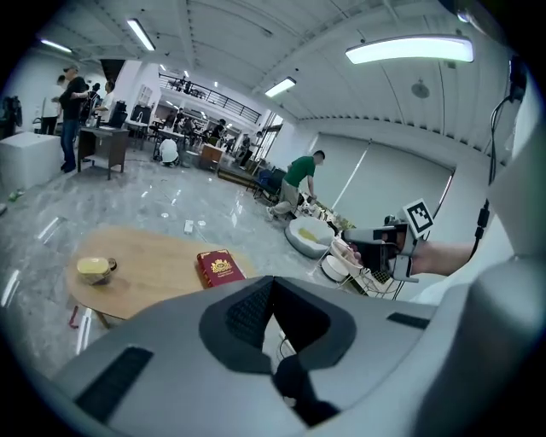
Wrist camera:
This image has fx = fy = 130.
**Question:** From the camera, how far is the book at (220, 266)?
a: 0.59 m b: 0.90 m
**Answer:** a: 0.59 m

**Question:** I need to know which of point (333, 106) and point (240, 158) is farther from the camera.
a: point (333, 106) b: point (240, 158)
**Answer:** b: point (240, 158)

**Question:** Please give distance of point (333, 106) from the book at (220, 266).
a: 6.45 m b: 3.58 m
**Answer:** b: 3.58 m

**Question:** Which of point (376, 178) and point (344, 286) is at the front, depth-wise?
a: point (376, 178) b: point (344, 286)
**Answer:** b: point (344, 286)

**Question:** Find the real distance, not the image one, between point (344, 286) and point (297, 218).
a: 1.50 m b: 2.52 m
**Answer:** a: 1.50 m

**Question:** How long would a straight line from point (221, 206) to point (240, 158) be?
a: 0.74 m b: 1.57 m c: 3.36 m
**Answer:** c: 3.36 m

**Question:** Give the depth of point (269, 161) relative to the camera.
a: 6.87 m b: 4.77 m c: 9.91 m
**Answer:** b: 4.77 m

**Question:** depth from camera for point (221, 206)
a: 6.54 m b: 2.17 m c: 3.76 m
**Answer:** b: 2.17 m

